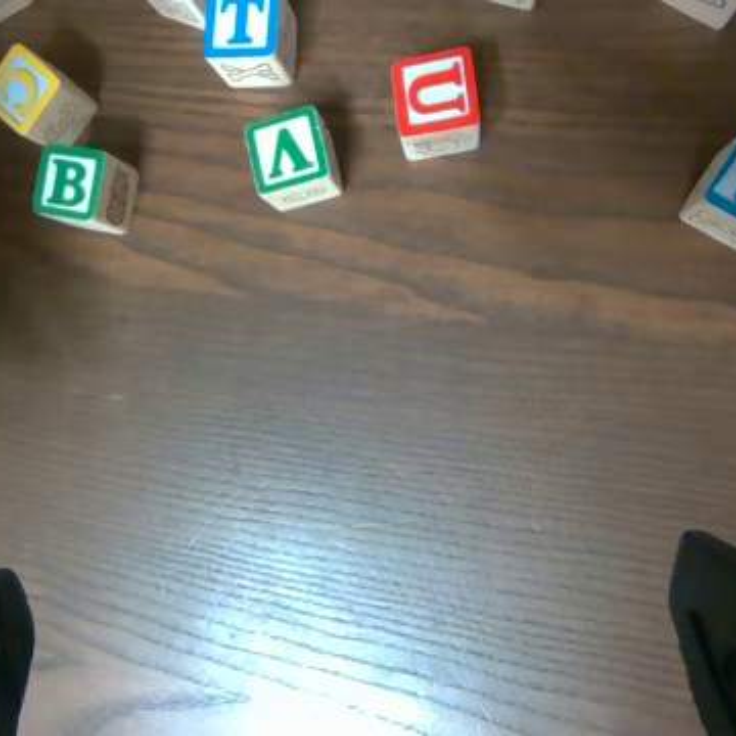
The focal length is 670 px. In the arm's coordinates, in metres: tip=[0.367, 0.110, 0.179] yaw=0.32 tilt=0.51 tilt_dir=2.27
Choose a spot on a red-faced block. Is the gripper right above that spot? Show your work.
Red-faced block: at (432, 80)
Spot straight below the gripper: (419, 467)
Offset right in the picture: about 0.007 m
Offset up in the picture: about 0.147 m
Picture right, in the arm's axes = (cos(yaw), sin(yaw)) = (cos(0.32), sin(0.32)) = (0.949, 0.315)
Picture up, in the arm's axes = (-sin(yaw), cos(yaw)) = (-0.315, 0.949)
Move = offset right * picture right + offset up * picture up = 0.007 * (0.949, 0.315) + 0.147 * (-0.315, 0.949) = (-0.040, 0.142) m
Target = tip + move = (0.367, 0.110) + (-0.040, 0.142) = (0.327, 0.252) m
Length of the move = sqrt((-0.040)^2 + 0.142^2) = 0.148 m
Lined up (within 0.02 m)? 0.148 >= 0.02, so no
